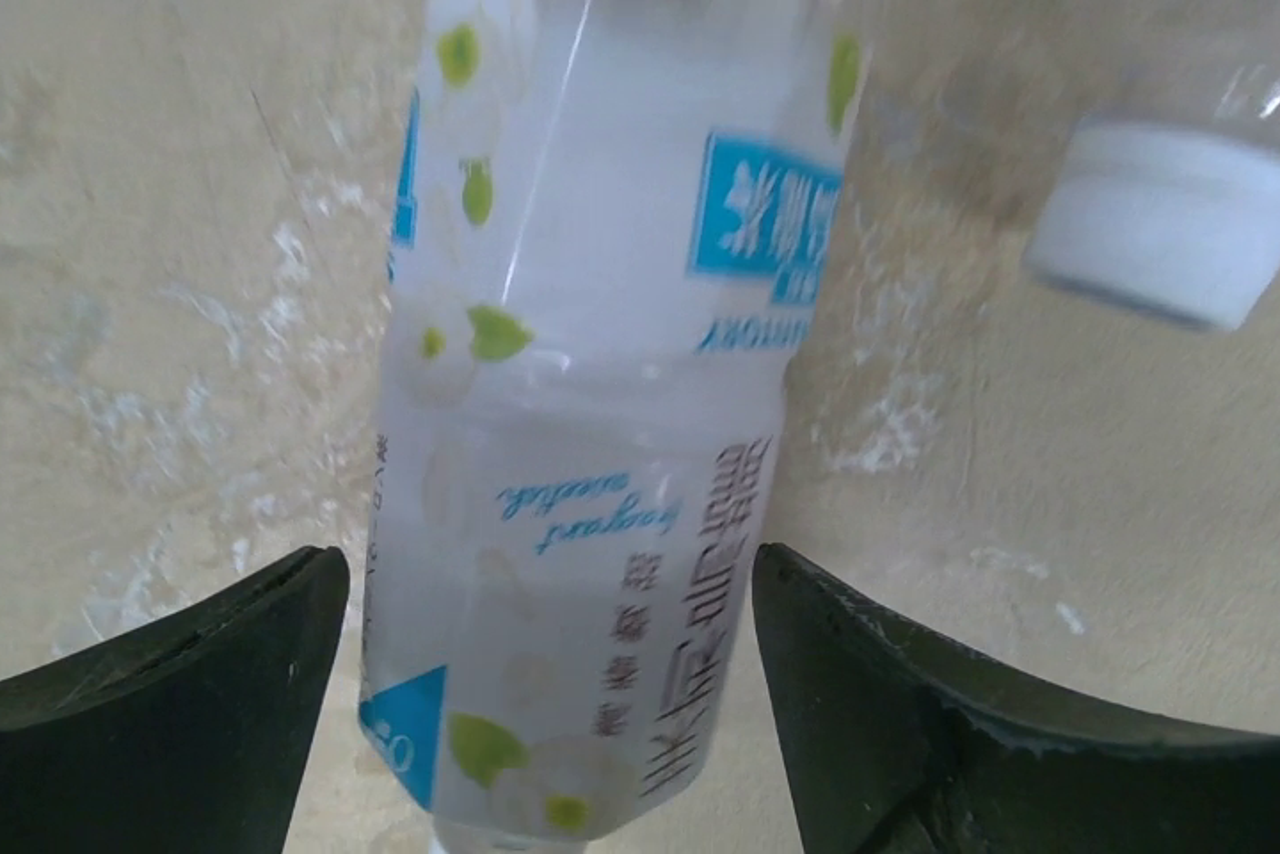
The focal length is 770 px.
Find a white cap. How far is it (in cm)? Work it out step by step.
Pixel: (1179, 212)
Opposite edges: (1151, 310), (1203, 133)
Size in the image = √((1203 − 1151)² + (310 − 133)²) = 184 px
True size ≈ 2.3 cm
Distance = focal length × true size / size in the image = 770 × 2.3 / 184 = 9.6 cm
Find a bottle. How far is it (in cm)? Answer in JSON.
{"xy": [628, 128], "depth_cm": 8.3}
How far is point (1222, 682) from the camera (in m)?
0.16
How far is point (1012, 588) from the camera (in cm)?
16.2
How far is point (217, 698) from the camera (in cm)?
9.4
